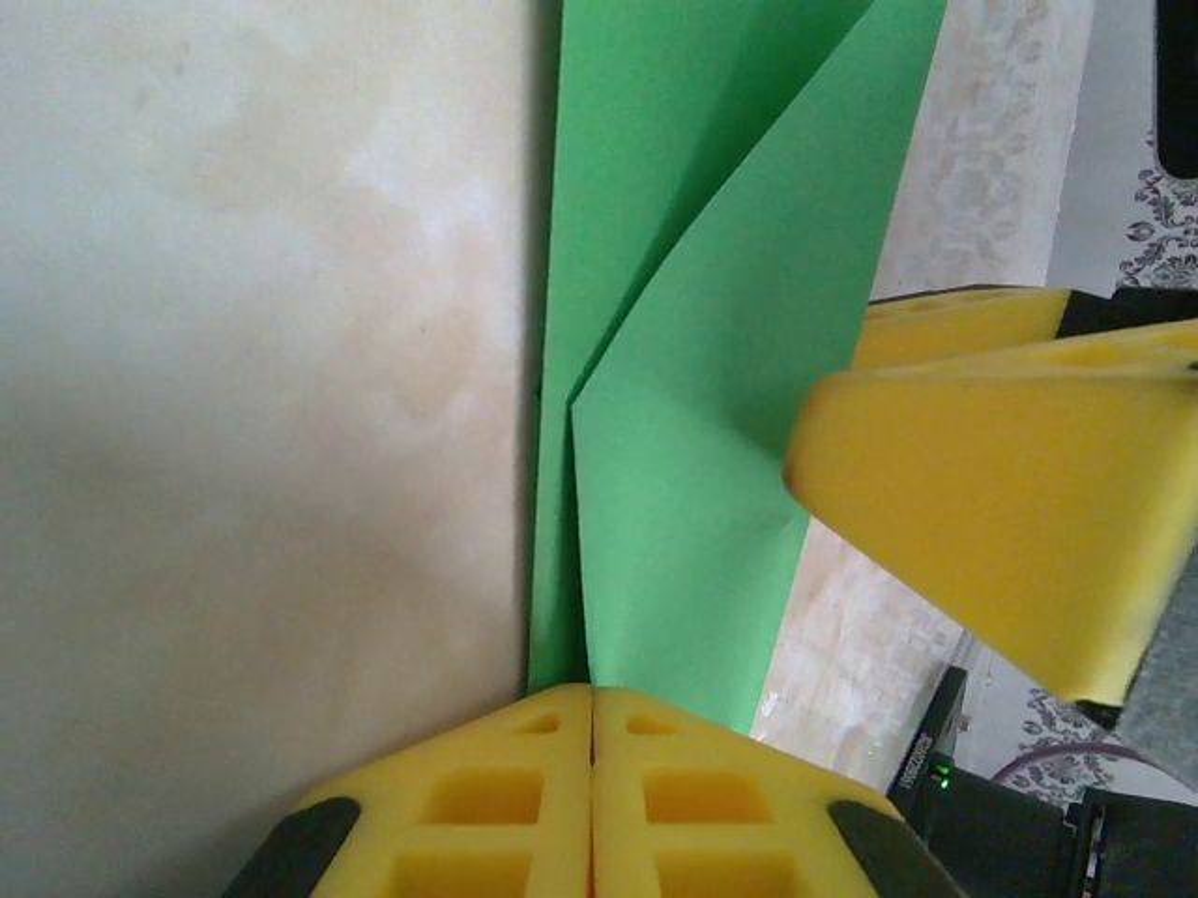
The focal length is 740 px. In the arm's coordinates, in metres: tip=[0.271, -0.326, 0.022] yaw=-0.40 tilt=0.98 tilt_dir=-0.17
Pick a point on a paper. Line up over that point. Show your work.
Paper: at (693, 373)
Spot straight below the gripper: (546, 704)
Error right in the picture ≈ 0.018 m
Error up in the picture ≈ 0.044 m
Picture right, in the arm's axes = (cos(yaw), sin(yaw)) = (cos(-0.40), sin(-0.40)) = (0.921, -0.389)
Picture up, in the arm's axes = (-sin(yaw), cos(yaw)) = (0.389, 0.921)
Move = error right × picture right + error up × picture up = 0.018 × (0.921, -0.389) + 0.044 × (0.389, 0.921) = (0.034, 0.034) m
New position = tip + move = (0.271, -0.326) + (0.034, 0.034) = (0.305, -0.292) m
Length of the move = √(0.034² + 0.034²) = 0.048 m
Already lined up (within 0.02 m)? 0.048 ≥ 0.02, so no
